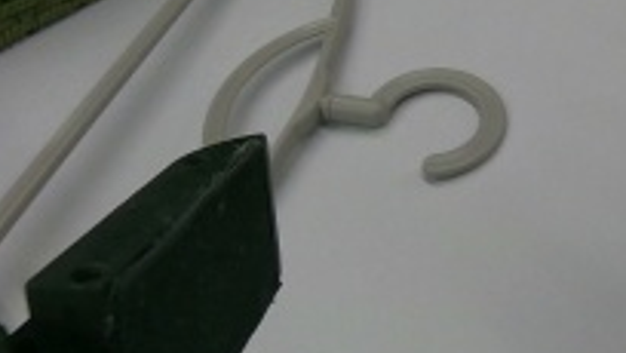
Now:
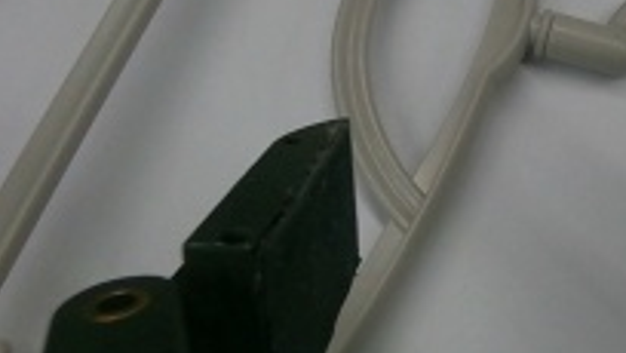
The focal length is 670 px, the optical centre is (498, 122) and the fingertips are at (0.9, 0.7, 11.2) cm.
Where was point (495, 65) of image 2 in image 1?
[294, 123]
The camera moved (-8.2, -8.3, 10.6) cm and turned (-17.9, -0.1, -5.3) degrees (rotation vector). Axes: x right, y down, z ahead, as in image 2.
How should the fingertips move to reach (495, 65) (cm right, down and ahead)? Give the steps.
Same point in image 1: (294, 123)
Lens distortion: small
Without the rotation = (294, 123) rotated by (17.9, 0.1, 5.3) degrees = (295, -113)
Disparity in x = 295 - 495 = -200 px
Pixels from centre = 295 - 498 = -203 px
Depth = (focal length × move right - pixels from centre × move ahead) / disparity = (670 × (-8.2) - (-203) × 10.6) / (-200) = (-5494 - (-2151.8)) / (-200) = -3342.2 / (-200) = 16.7 cm
Right of the camera = (x - centre x) × depth / focal length = (495 - 498) × 16.7 / 670 = -0.1 cm
Down from the camera = (y - centre y) × depth / focal length = (65 - 122) × 16.7 / 670 = -1.4 cm
Offset = (right, down, depth) - fingertips = (-0.1, -1.4, 16.7) - (0.9, 0.7, 11.2) = (-1.0, -2.1, 5.5) cm
Would the fingertips close on that exact spot? no
